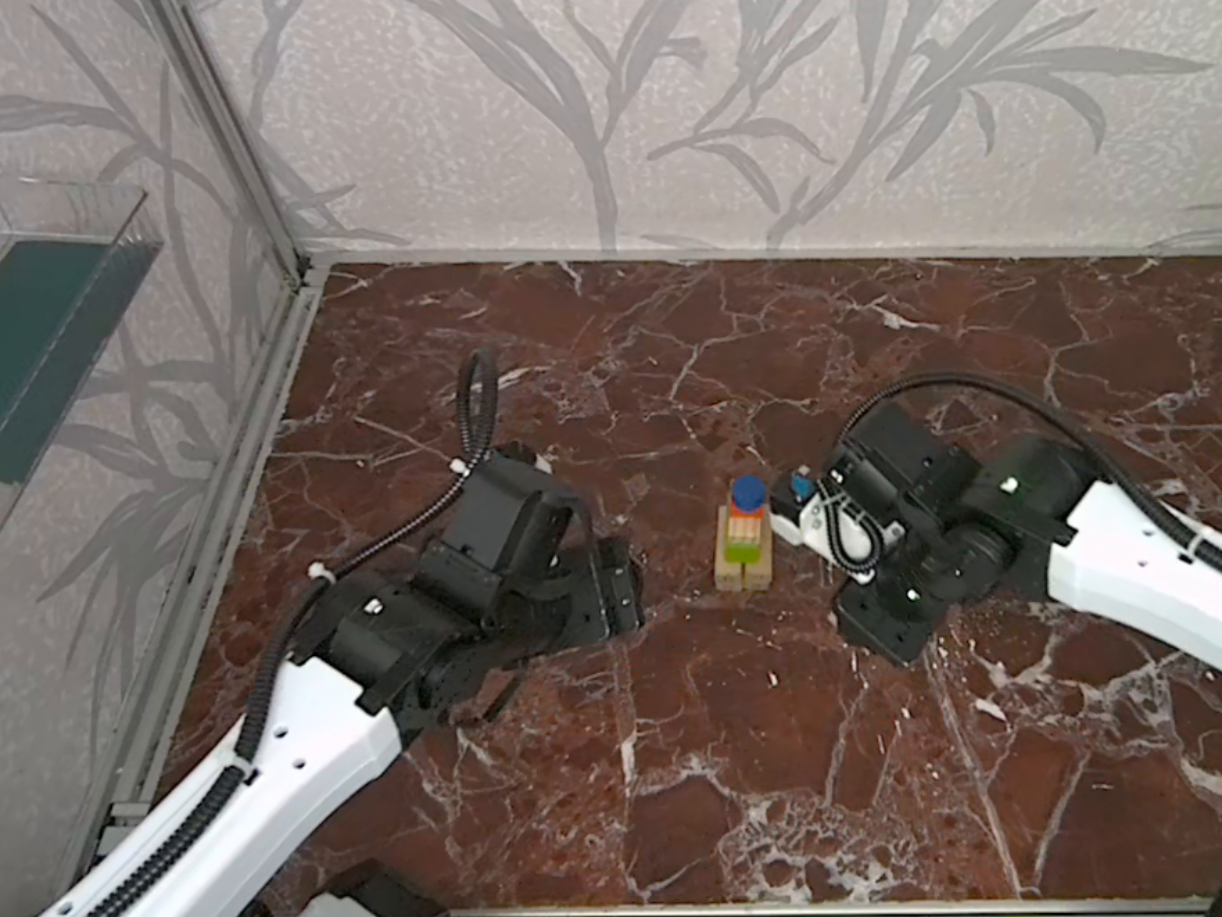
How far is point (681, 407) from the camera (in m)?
1.101
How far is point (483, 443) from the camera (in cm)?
59.9
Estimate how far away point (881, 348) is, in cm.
116.1
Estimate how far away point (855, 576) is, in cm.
69.9
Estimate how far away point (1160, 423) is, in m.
1.092
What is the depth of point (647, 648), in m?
0.928
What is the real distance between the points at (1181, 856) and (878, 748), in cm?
24.9
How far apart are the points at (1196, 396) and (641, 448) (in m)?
0.605
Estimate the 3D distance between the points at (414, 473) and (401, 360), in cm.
15.2
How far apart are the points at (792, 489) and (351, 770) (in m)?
0.337
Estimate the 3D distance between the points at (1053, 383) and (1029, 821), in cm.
46.6
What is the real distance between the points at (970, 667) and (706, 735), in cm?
24.3
